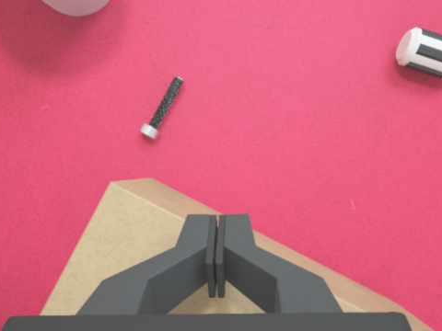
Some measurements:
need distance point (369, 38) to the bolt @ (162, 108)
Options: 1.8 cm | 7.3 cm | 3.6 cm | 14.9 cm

14.9 cm

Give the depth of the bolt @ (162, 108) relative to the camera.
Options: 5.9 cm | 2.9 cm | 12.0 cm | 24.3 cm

24.3 cm

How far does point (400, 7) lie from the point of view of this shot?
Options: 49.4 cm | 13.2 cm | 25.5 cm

25.5 cm

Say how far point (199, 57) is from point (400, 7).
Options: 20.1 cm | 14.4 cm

14.4 cm

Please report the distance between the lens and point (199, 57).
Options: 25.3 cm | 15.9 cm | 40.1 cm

25.3 cm

